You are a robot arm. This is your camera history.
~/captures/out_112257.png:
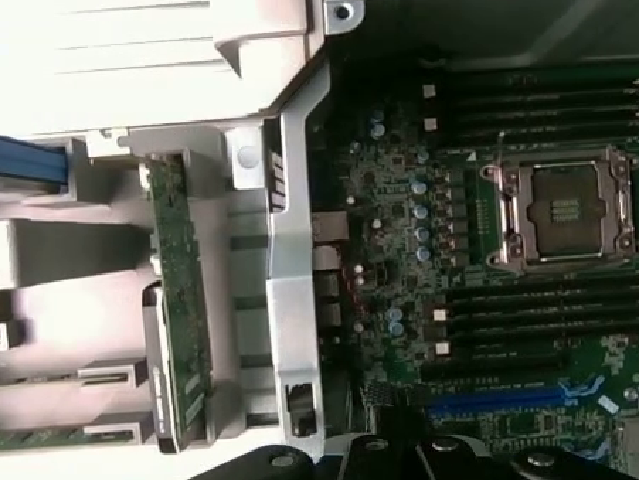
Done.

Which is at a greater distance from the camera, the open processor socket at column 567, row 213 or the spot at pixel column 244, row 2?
The open processor socket at column 567, row 213.
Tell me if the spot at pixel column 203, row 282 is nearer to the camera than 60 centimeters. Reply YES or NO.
YES.
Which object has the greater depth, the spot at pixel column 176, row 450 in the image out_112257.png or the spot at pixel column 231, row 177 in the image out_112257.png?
The spot at pixel column 231, row 177 in the image out_112257.png.
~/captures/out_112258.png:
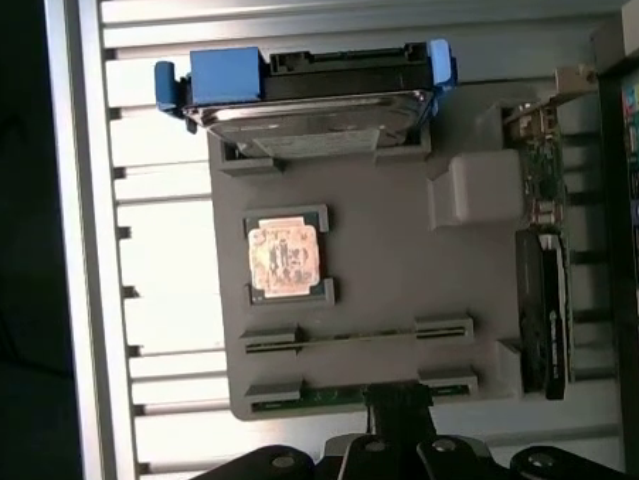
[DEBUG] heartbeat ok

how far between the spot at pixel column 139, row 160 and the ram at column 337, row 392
20.1 centimeters.
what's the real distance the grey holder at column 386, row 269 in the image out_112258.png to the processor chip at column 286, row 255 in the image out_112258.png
6.5 centimeters.
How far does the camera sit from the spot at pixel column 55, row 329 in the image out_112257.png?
38.0 centimeters.
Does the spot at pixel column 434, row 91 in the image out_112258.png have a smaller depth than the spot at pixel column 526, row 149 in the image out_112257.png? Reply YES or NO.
YES.
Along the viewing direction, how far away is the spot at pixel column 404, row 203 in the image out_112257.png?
35.1 centimeters.
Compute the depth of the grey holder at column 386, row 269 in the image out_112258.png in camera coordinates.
36.1 centimeters.
